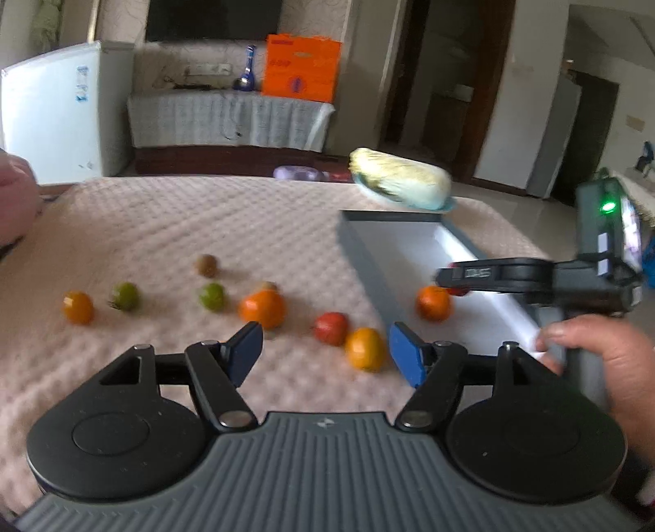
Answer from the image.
> I need the width of the apple located at [330, 327].
Options: 4.2 cm | 3.0 cm
3.0 cm
> Next, the distance between the small orange fruit located at [433, 300] and the apple located at [330, 327].
Options: 11.2 cm | 22.9 cm
11.2 cm
> Find the depth of the apple located at [330, 327].
Options: 88.2 cm | 25.4 cm | 13.6 cm | 47.3 cm
25.4 cm
